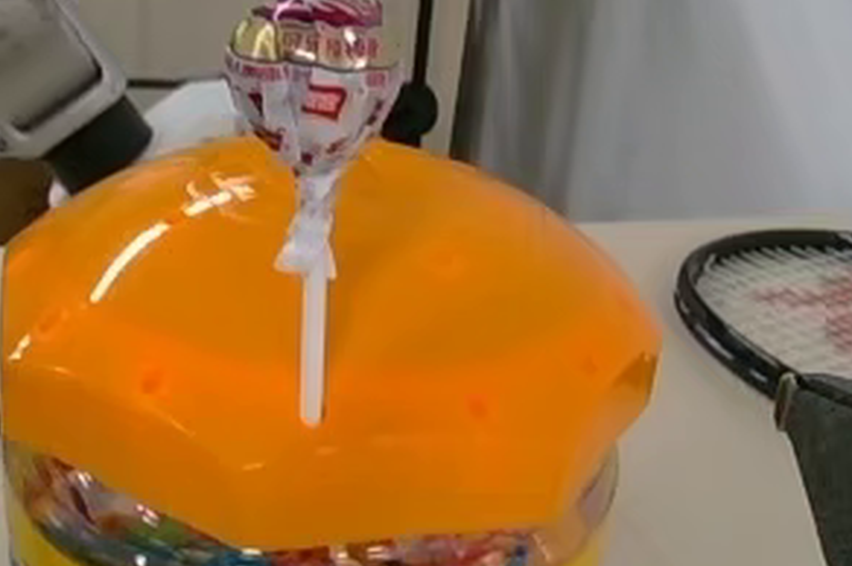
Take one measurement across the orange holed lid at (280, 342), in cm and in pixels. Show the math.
Physical size ≈ 13.8 cm
Opposite edges: (1, 342), (657, 342)
Apparent size = 657 − 1 = 656 px
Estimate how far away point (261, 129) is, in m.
0.176
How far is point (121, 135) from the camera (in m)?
0.485
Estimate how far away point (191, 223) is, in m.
0.234
